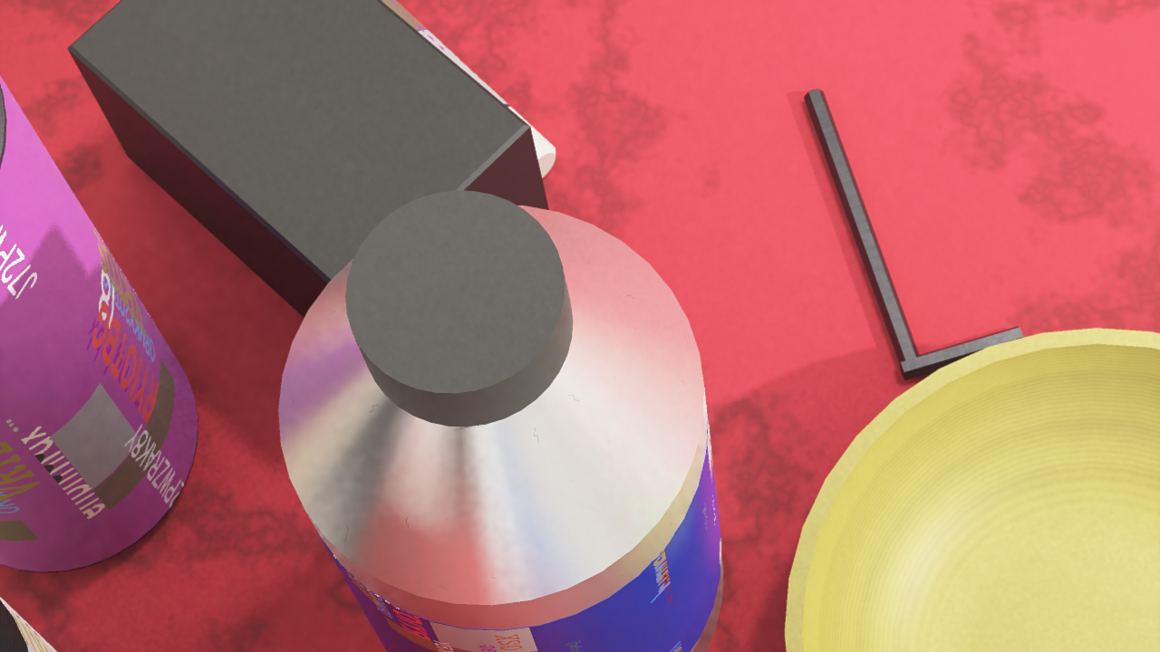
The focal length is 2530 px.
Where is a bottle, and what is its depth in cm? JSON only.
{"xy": [507, 436], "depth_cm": 35.3}
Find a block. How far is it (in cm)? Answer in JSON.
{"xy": [298, 124], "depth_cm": 45.5}
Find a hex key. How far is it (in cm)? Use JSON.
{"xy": [877, 261], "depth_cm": 48.3}
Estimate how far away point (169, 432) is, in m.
0.46
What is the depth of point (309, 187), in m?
0.45
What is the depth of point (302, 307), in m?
0.48
